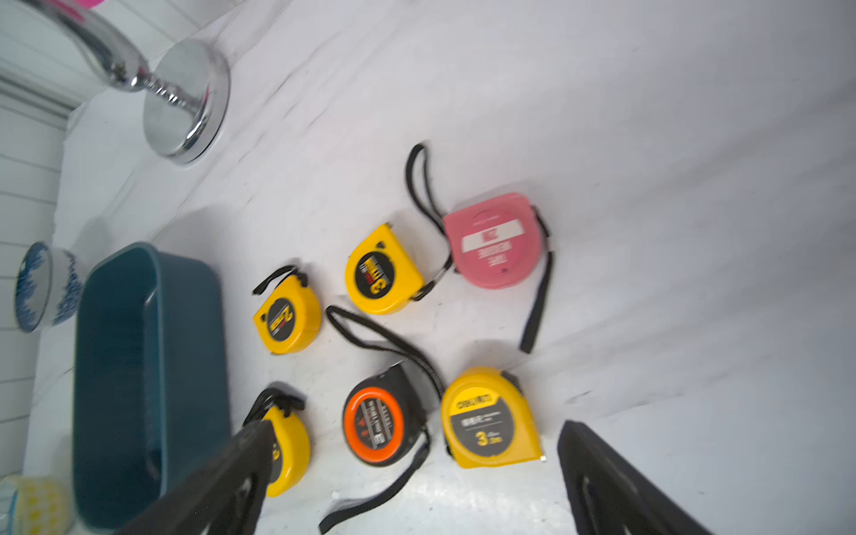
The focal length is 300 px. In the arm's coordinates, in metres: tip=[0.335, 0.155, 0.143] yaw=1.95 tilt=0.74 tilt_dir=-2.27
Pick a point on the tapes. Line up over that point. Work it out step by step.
Tapes: pixel (491, 416)
Going straight down, the gripper lands at: (483, 382)
Gap right in the picture ≈ 0.004 m
Gap up in the picture ≈ -0.019 m
Picture right, in the arm's axes = (cos(yaw), sin(yaw)) = (cos(1.95), sin(1.95)) = (-0.370, 0.929)
Picture up, in the arm's axes = (-sin(yaw), cos(yaw)) = (-0.929, -0.370)
Move = gap right × picture right + gap up × picture up = 0.004 × (-0.370, 0.929) + (-0.019) × (-0.929, -0.370) = (0.016, 0.011) m
Goal = tip + move = (0.335, 0.155) + (0.016, 0.011) = (0.351, 0.166) m
Distance to move = √(0.016² + 0.011²) = 0.019 m
Lined up to begin with (within 0.02 m)? 0.019 < 0.02, so yes
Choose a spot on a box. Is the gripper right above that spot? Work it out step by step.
Box: pixel (116, 370)
Going straight down, the gripper lands at: (483, 382)
Gap right in the picture ≈ -0.420 m
Gap up in the picture ≈ -0.018 m (measured in the arm's xy plane; from this camera angle, the point appears above the landing spot)
Picture right, in the arm's axes = (cos(yaw), sin(yaw)) = (cos(1.95), sin(1.95)) = (-0.370, 0.929)
Picture up, in the arm's axes = (-sin(yaw), cos(yaw)) = (-0.929, -0.370)
Move = gap right × picture right + gap up × picture up = -0.420 × (-0.370, 0.929) + (-0.018) × (-0.929, -0.370) = (0.172, -0.384) m
Goal = tip + move = (0.335, 0.155) + (0.172, -0.384) = (0.507, -0.229) m
Distance to move = √(0.172² + (-0.384)²) = 0.421 m
Lined up (within 0.02 m)? 0.421 ≥ 0.02, so no
